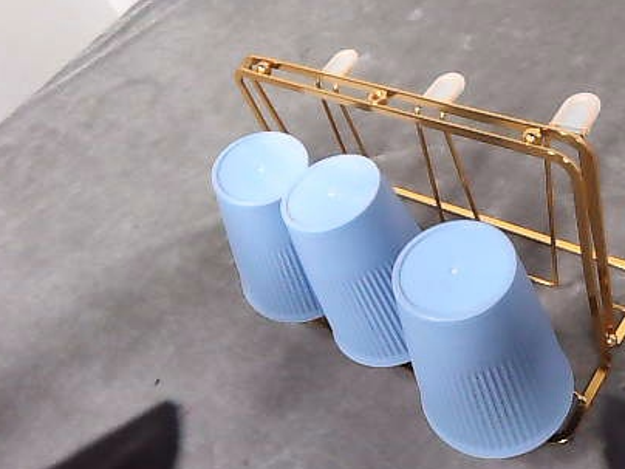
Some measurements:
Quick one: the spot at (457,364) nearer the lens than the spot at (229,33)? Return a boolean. True
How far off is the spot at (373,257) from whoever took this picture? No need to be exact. 355 mm.
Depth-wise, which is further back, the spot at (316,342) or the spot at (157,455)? The spot at (316,342).
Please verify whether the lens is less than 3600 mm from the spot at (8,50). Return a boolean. True
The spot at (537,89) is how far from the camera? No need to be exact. 558 mm.
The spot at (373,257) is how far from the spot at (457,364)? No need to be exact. 79 mm.
